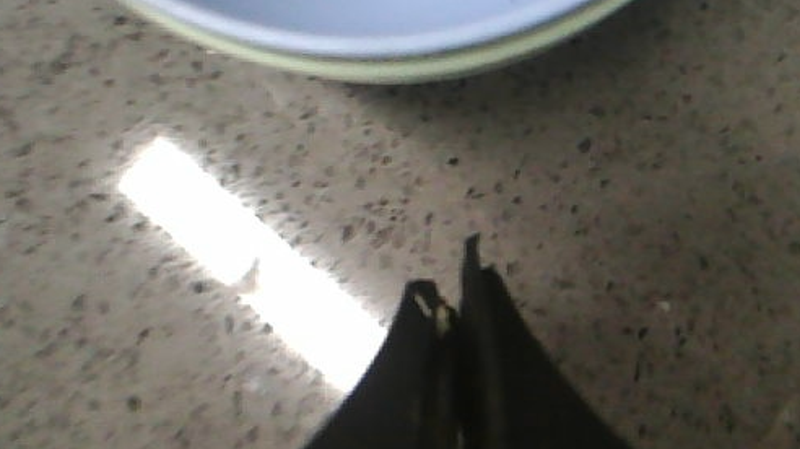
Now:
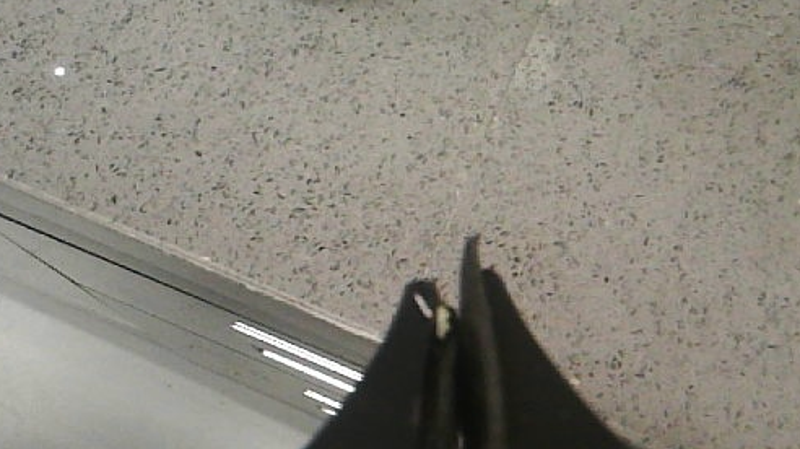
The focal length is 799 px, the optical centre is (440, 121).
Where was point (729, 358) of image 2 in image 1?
out of view
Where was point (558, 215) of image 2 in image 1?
out of view
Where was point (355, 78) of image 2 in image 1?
hidden
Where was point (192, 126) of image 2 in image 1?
[123, 354]
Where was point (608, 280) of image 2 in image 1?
out of view
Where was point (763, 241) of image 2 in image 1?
out of view
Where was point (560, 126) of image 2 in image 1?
out of view
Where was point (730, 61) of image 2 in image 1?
out of view
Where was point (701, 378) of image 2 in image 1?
out of view
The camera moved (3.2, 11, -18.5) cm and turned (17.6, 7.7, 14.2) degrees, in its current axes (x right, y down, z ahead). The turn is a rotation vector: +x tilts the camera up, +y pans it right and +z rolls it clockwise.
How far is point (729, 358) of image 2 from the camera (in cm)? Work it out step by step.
Match in image 1: out of view, so can't triangulate
Depth by eye ≈ 26.5 cm
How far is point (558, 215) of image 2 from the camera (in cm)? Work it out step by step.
Match in image 1: out of view, so can't triangulate
Depth by eye ≈ 29.3 cm
